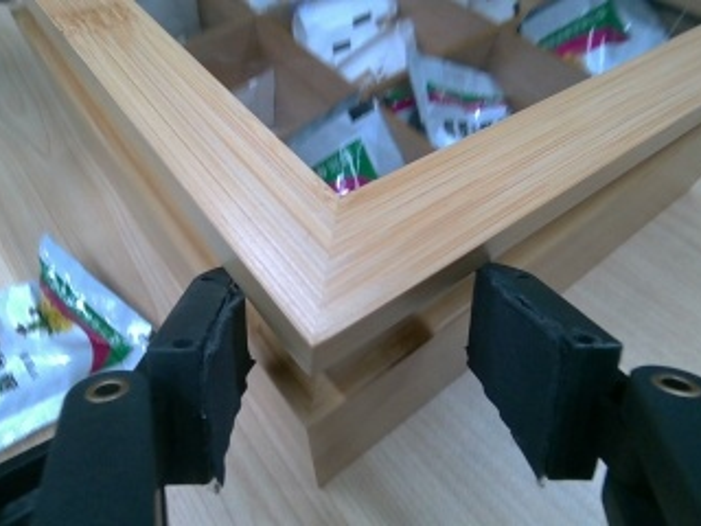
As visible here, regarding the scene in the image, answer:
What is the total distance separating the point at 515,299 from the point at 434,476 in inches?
4.25

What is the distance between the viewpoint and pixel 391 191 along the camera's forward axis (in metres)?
0.09

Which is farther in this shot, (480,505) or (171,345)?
(480,505)

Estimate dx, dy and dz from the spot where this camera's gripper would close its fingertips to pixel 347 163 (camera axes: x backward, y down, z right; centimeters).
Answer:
(-4.6, -4.0, -0.3)

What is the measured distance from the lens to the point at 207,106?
10.9 centimetres

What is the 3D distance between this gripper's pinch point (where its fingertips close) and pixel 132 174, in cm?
7.6

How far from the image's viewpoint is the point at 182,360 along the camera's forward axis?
0.215 ft

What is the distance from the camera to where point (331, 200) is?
0.300 feet

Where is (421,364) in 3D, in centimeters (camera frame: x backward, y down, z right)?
(-11.4, 2.4, 1.7)

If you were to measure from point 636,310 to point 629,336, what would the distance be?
1.4cm

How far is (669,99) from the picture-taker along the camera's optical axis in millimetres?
125

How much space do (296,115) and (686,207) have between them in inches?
7.55

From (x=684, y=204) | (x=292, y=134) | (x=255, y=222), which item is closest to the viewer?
(x=255, y=222)

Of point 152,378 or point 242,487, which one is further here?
point 242,487

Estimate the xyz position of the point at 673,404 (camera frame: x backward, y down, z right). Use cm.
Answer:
(-6.3, 1.8, 4.1)

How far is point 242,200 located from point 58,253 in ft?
0.44

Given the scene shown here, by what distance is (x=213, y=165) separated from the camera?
94 mm

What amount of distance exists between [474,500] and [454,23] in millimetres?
187

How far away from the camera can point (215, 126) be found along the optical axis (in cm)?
10.3

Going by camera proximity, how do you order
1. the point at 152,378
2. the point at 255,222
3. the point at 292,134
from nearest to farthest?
the point at 152,378 → the point at 255,222 → the point at 292,134

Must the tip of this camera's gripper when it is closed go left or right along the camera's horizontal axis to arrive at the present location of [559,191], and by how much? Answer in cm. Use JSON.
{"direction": "right", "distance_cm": 4.0}

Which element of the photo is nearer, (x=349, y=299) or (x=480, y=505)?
(x=349, y=299)

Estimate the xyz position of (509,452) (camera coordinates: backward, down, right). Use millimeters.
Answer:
(-172, 67, 56)

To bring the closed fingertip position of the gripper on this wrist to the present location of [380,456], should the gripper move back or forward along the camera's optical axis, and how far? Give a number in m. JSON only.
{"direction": "forward", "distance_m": 0.057}

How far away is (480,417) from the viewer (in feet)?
0.59

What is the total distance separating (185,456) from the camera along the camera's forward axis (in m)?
0.07

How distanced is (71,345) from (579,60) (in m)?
0.24
